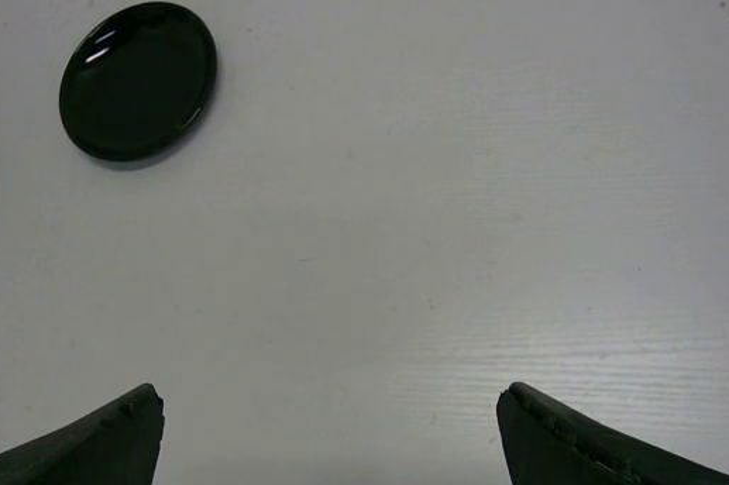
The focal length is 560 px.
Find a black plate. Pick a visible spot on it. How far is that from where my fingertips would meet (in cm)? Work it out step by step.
Where the fingertips would meet: pixel (319, 403), depth: about 14.9 cm
Black plate: pixel (138, 79), depth: about 47.1 cm
Forward = object depth - fingertip depth = 47.1 - 14.9 = 32.2 cm
Right of the fingertips: about -15.9 cm
Down from the fingertips: about -22.6 cm
Distance = sqrt(forward^2 + right^2 + down^2) = sqrt(32.2^2 + (-15.9)^2 + (-22.6)^2) = 42.4 cm
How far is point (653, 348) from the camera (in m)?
0.337
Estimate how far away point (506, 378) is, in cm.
35.4
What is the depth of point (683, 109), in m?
0.363
